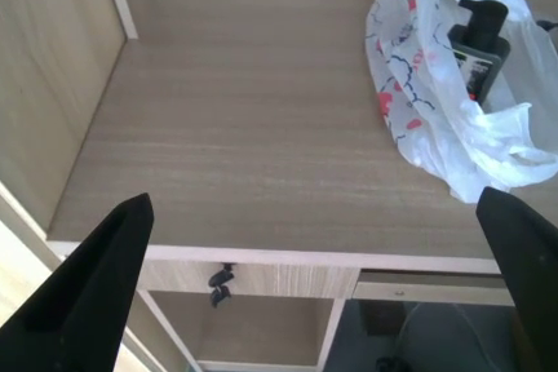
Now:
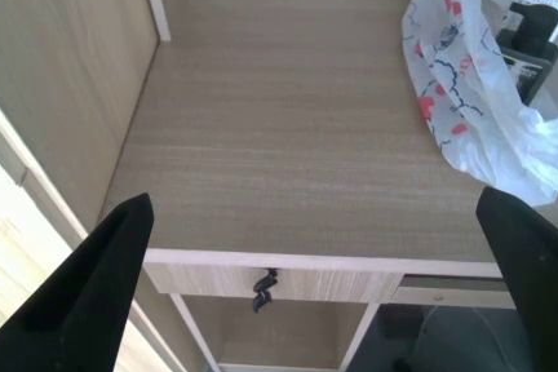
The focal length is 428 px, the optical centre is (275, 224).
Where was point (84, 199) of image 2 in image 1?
[38, 194]
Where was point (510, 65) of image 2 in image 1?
[462, 60]
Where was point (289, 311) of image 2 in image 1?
[266, 308]
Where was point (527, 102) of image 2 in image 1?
[480, 97]
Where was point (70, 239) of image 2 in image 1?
[21, 234]
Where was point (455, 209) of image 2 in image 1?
[408, 204]
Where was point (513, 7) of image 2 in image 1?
[462, 2]
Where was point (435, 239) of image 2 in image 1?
[387, 233]
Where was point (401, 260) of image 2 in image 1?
[355, 254]
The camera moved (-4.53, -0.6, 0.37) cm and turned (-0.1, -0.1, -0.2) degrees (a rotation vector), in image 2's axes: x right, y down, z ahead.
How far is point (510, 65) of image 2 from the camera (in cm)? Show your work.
Same point in image 1: (462, 60)
Lens distortion: small
Without the rotation = (462, 60) rotated by (0.1, 0.1, 0.2) degrees = (464, 60)
Parallax in x = 464 - 510 = -46 px
Pixels from centre = 464 - 275 = 189 px
Depth = (focal length · move right - pixels from centre · move ahead) / parallax = (428 · (-4.53) - 189 · 0.37) / (-46) = (-1938.84 - 69.93) / (-46) = -2008.77 / (-46) = 43.7 cm
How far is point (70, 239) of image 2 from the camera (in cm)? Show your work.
Same point in image 1: (21, 234)
Lens distortion: small
Without the rotation = (21, 234) rotated by (0.1, 0.1, 0.2) degrees = (22, 232)
Parallax in x = 22 - 70 = -48 px
Pixels from centre = 22 - 275 = -253 px
Depth = (focal length · move right - pixels from centre · move ahead) / parallax = (428 · (-4.53) - (-253) · 0.37) / (-48) = (-1938.84 - (-93.61)) / (-48) = -1845.23 / (-48) = 38.4 cm
